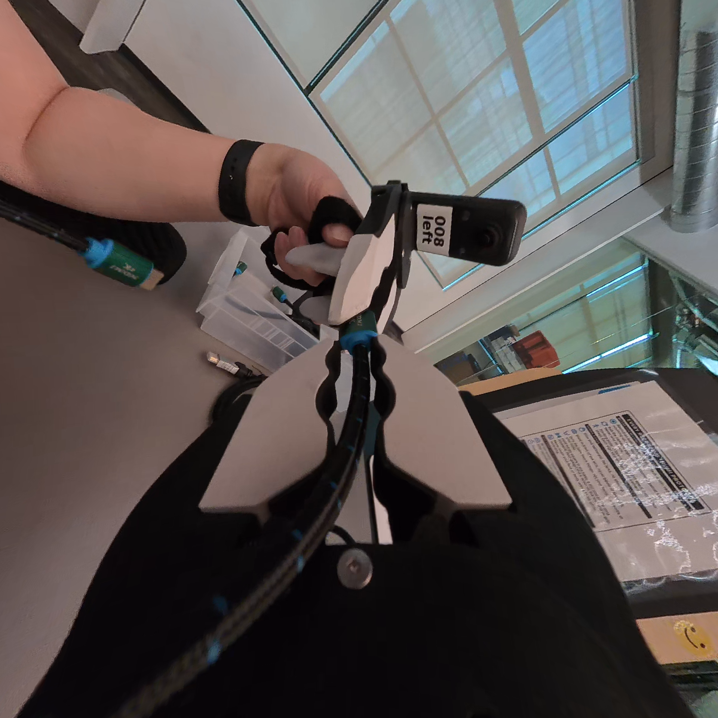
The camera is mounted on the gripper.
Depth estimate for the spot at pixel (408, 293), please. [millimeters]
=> ~3513 millimeters.
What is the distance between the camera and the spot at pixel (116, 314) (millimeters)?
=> ~304 millimeters.
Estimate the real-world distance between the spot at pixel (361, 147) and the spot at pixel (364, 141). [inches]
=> ~2.0 inches.
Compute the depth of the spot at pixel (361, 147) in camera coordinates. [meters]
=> ~2.505 meters.
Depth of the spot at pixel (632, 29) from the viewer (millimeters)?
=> ~2114 millimeters.
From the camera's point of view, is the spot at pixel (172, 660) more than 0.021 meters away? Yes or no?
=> Yes.
